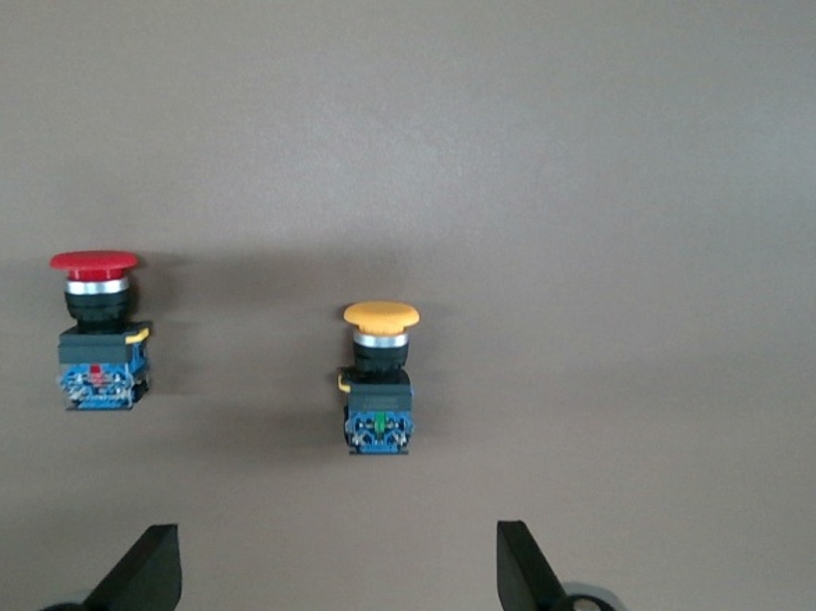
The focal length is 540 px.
in this photo, which way does the red-capped button seen at (84, 265) have to slide to end up at the yellow button seen at (378, 319): right or left?
Options: right | left
right
Does 26cm of forward motion overshoot the red-capped button seen at (84, 265), in terms of where the gripper's fingertips end up?
Options: Yes | No
Yes
